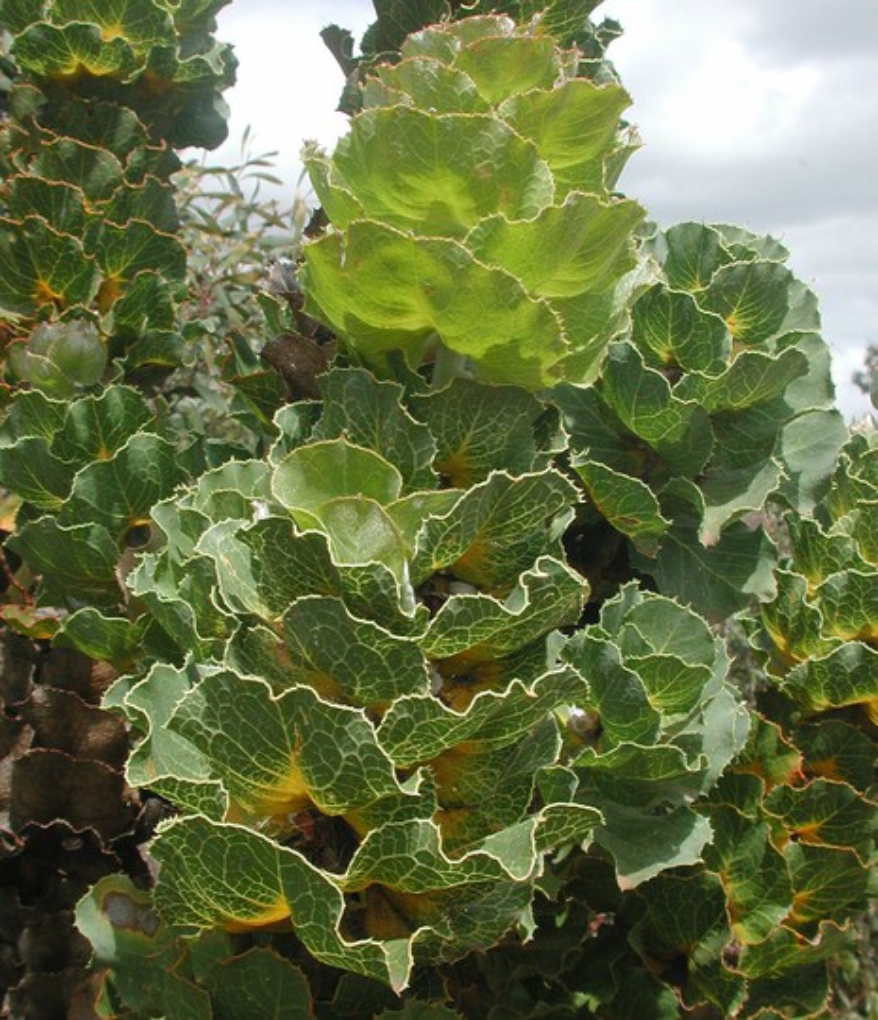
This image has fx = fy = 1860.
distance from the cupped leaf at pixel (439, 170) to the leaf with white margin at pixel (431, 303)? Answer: About 6.3cm.
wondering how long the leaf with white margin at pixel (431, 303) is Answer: About 13.1cm.
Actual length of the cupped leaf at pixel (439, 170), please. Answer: About 10.4cm.
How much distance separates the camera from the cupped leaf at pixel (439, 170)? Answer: About 88.3cm.
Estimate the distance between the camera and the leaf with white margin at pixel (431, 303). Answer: About 88.1cm.
